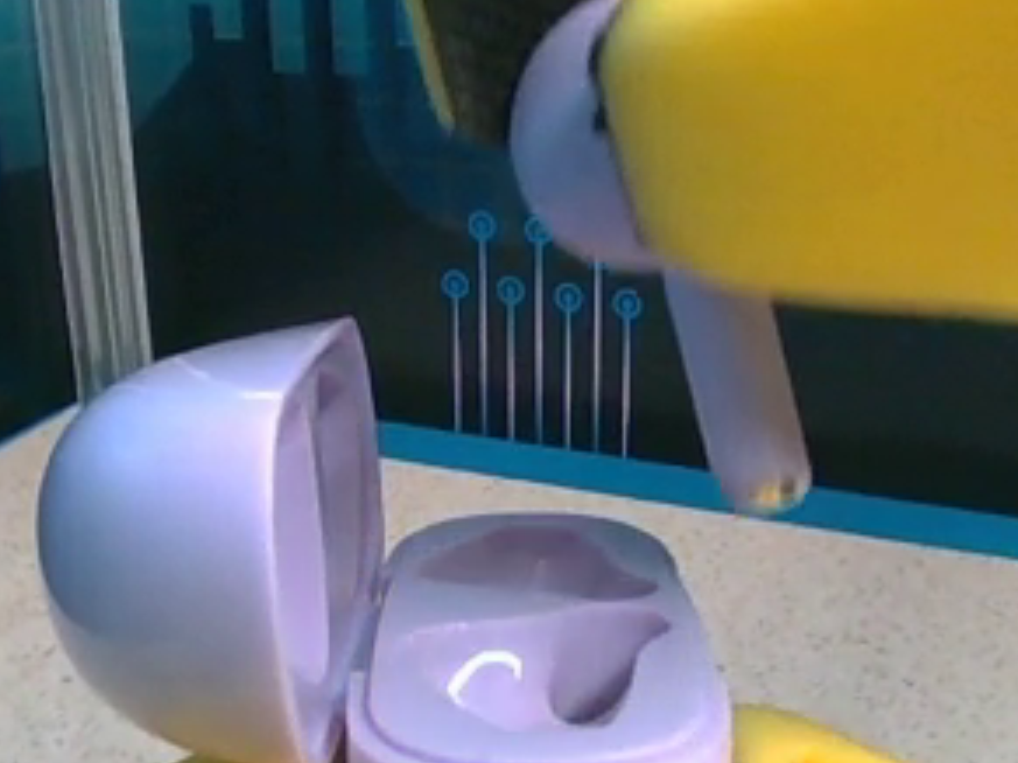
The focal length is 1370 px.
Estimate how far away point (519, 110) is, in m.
0.080
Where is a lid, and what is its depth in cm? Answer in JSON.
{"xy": [211, 516], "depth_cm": 6.7}
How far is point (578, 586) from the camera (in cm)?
8.0
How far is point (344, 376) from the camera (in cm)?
8.6
